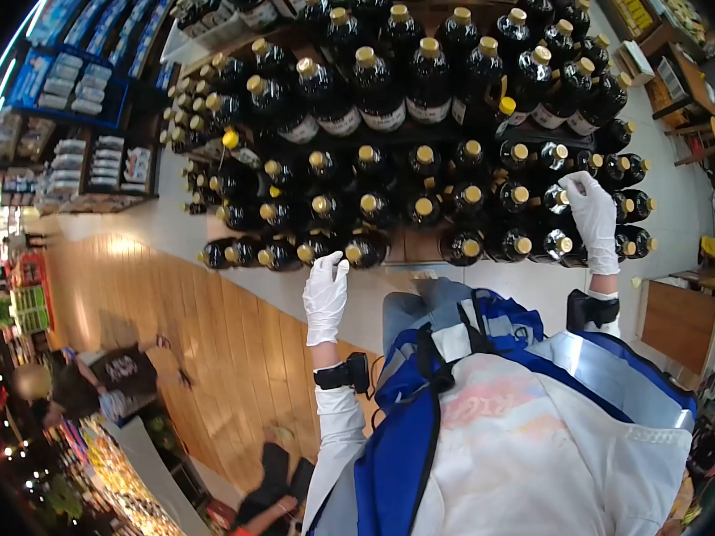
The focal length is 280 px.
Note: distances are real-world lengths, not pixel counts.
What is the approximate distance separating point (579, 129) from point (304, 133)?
2.429ft

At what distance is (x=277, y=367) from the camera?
1.745 metres

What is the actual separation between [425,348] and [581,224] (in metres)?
0.339

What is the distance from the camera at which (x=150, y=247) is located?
1.921 metres

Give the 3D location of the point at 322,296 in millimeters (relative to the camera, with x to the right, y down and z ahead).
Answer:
(-59, 48, 463)

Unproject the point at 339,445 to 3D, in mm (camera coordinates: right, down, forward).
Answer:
(-31, 274, 359)

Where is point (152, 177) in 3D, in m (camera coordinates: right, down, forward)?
(-1.790, -0.767, 1.796)

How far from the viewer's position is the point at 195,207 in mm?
798

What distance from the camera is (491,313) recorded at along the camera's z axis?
0.463 meters

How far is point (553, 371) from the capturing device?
252mm

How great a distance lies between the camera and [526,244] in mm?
503

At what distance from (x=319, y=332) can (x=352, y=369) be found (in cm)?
8.4

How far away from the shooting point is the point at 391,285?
1.468 meters

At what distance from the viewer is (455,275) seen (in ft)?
4.672

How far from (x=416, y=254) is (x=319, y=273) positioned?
46.9 cm

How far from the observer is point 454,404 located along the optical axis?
0.246 m
